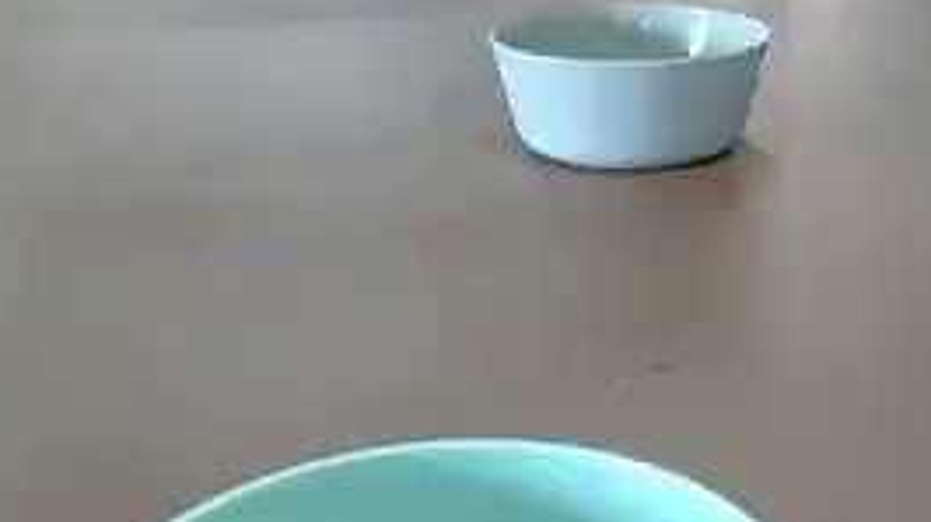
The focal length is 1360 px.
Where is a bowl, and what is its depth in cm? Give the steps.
Location: (621, 85)
Edge pixels: (505, 87), (754, 87)
Size in the image = 754 - 505 = 249 px
True size ≈ 10.1 cm
Distance from the camera = focal length × true size / size in the image = 1360 × 10.1 / 249 = 55.2 cm
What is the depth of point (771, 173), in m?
0.553
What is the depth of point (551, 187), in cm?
54.1
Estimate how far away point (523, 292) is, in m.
0.441
